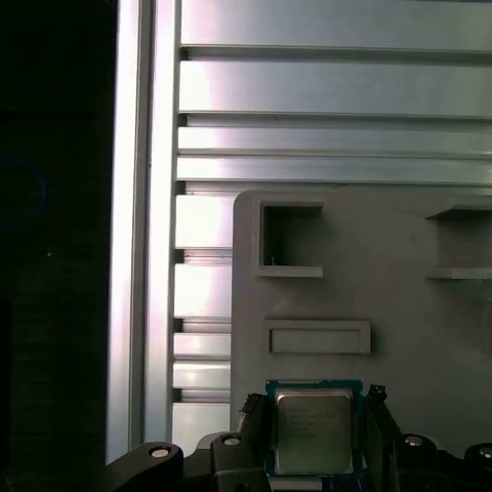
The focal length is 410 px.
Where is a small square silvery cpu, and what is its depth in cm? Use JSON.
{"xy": [315, 417], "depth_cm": 14.3}
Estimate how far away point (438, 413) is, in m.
0.227
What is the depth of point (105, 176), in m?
1.098
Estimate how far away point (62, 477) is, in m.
1.074
